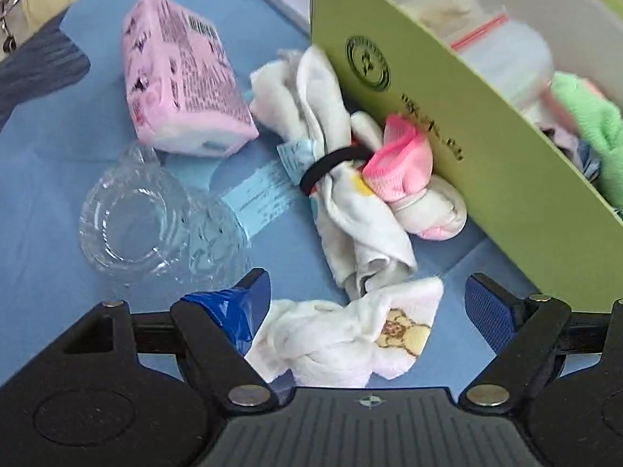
Question: To set a cup down as far from the pink tissue pack seen at column 179, row 84 as possible, which side of the image should it go on, left or right?
Answer: right

Question: Compared with the pink sock seen at column 402, row 160, does the pink tissue pack seen at column 179, row 84 have more room between it and the photo's top edge?
Answer: no

Question: If the picture were flipped upside down, would the pink tissue pack seen at column 179, row 84 be below the pink sock seen at column 402, row 160?
Answer: yes

Question: If this shot were printed on clear film and looked at from the back, would the pink tissue pack seen at column 179, row 84 appear on the left or right of the pink sock seen at column 402, row 160?
Answer: right

